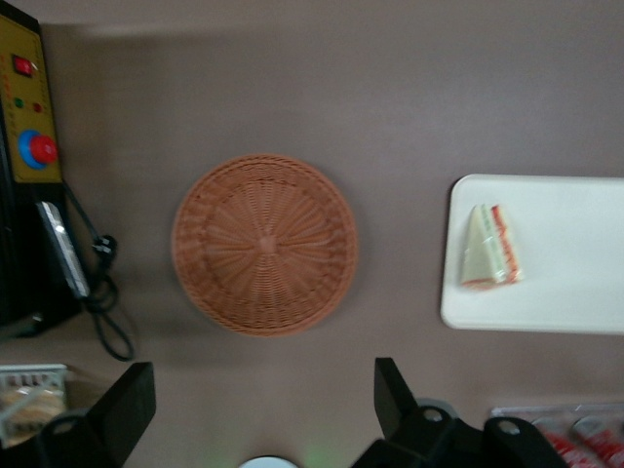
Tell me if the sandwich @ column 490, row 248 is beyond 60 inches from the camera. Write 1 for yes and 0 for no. 0
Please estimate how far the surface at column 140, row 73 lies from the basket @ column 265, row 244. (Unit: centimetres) 34.5 centimetres
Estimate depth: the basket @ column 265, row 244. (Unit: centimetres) 63.6 centimetres
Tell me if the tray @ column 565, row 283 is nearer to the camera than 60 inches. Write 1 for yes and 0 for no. 1
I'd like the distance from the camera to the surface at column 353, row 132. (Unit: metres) 0.622 metres
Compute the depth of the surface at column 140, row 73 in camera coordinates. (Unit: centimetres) 61.5 centimetres
